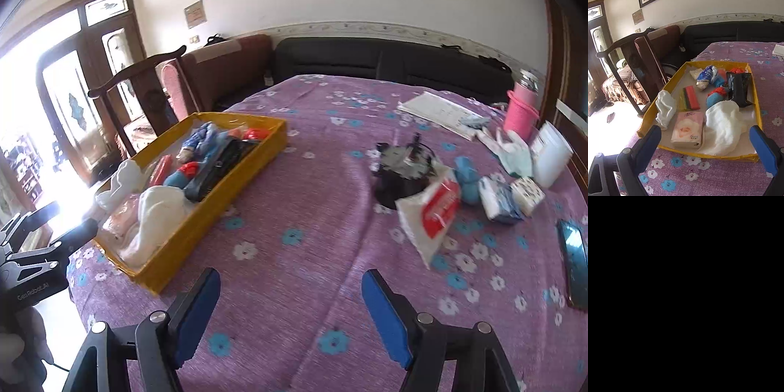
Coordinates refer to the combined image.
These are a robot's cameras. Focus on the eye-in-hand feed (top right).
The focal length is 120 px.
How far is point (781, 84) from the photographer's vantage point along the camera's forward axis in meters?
0.262

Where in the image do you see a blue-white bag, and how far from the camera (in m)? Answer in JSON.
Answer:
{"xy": [707, 75], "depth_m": 0.317}

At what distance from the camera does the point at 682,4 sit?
142.9 cm

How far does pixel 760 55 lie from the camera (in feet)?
1.461

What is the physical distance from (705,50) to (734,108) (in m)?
0.524

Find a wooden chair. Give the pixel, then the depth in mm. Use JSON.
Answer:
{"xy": [631, 65], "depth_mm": 705}

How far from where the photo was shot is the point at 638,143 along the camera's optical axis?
82mm

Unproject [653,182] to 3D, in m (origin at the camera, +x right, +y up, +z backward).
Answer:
(-0.065, -0.149, -0.158)

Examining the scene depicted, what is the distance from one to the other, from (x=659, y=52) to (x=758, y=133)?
4.855 feet

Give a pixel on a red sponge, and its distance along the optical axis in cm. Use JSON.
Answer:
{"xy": [690, 97], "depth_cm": 28.6}

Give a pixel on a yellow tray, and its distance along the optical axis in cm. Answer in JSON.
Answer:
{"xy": [755, 98], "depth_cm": 21.4}

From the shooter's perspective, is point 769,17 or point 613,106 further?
point 613,106

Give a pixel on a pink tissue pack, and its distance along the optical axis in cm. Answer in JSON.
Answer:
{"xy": [687, 130], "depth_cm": 20.6}

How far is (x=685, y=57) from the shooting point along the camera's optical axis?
4.882 feet

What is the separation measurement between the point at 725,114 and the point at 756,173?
0.120 meters

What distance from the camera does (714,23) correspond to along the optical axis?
137.2 centimetres

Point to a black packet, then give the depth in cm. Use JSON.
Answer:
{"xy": [739, 88], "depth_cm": 24.2}

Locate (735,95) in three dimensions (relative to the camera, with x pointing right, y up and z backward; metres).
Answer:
(0.109, 0.005, -0.234)

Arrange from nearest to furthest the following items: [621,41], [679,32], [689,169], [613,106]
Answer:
[689,169]
[621,41]
[679,32]
[613,106]

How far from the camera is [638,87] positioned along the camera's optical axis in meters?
1.529

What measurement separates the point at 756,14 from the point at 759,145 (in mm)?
1871

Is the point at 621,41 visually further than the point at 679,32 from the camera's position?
No

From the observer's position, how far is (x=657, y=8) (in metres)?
1.598
